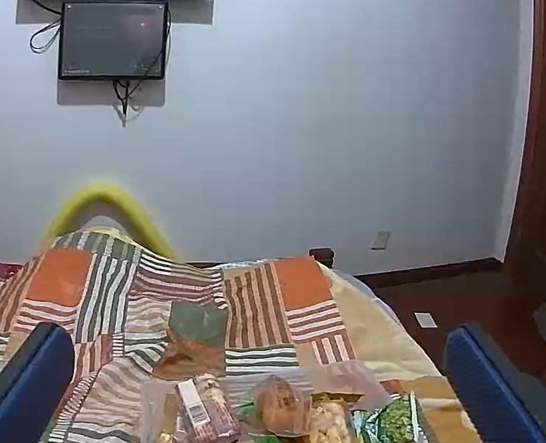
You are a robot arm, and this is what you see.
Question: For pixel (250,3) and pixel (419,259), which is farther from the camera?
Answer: pixel (419,259)

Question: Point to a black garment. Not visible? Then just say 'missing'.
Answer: missing

